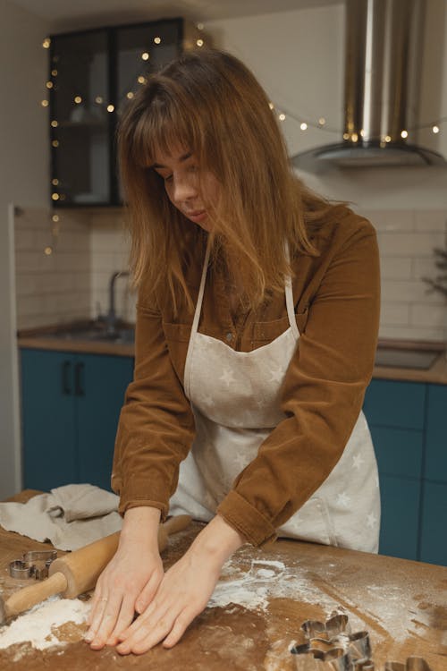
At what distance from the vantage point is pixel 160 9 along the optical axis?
2.72 m

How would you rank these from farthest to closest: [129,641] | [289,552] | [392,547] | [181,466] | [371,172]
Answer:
[371,172] > [392,547] > [181,466] > [289,552] > [129,641]

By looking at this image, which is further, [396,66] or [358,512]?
[396,66]

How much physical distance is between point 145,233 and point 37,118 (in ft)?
6.69

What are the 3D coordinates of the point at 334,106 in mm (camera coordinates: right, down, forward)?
(464, -953, 2730)

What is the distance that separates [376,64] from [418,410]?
126cm

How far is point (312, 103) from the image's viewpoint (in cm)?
276

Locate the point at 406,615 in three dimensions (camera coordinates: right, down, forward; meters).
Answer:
(0.25, 0.38, 0.89)

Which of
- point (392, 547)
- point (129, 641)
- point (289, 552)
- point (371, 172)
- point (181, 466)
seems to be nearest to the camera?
point (129, 641)

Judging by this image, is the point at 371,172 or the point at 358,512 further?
the point at 371,172

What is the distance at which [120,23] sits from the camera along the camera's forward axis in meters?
2.88

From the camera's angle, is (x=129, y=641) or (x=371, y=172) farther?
(x=371, y=172)

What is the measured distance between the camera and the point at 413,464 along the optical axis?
7.38 feet

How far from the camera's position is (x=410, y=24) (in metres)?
2.40

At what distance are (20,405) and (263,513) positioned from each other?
2.19 m

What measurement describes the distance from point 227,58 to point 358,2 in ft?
5.70

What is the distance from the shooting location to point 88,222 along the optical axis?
10.7 ft

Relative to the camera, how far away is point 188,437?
121cm

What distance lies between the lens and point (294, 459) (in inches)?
38.2

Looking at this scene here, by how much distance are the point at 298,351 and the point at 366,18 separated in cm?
181

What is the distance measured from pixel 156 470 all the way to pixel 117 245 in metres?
2.29

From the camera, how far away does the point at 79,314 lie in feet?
10.7

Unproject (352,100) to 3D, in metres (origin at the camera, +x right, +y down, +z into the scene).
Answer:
(0.49, -0.88, 2.46)
